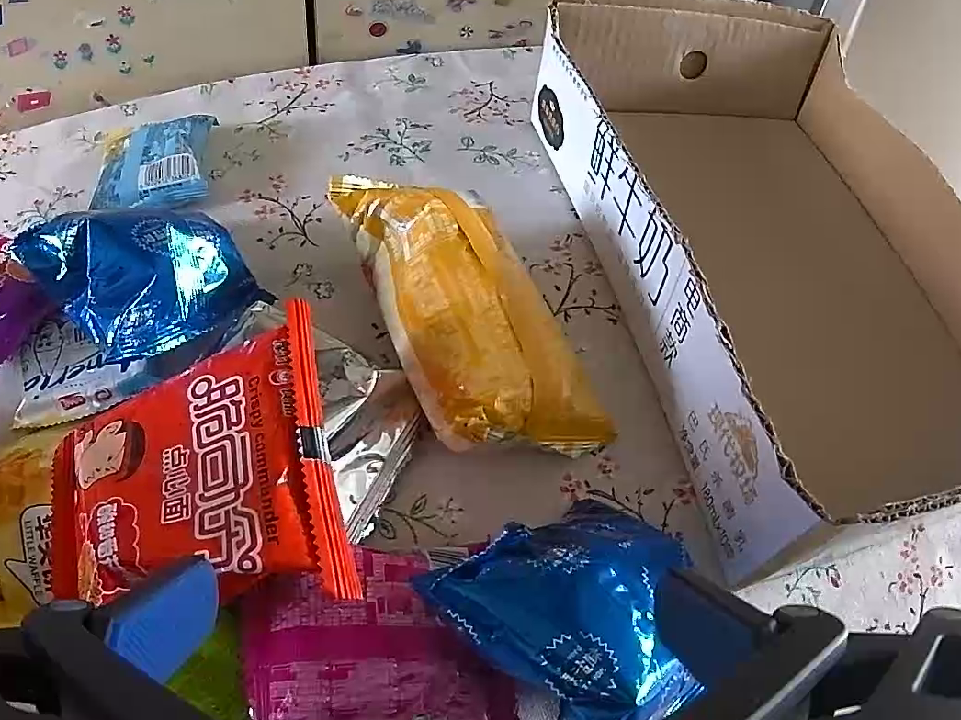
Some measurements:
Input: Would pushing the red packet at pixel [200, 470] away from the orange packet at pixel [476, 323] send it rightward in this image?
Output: no
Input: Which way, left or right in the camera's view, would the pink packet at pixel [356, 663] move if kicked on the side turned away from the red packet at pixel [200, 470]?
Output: left
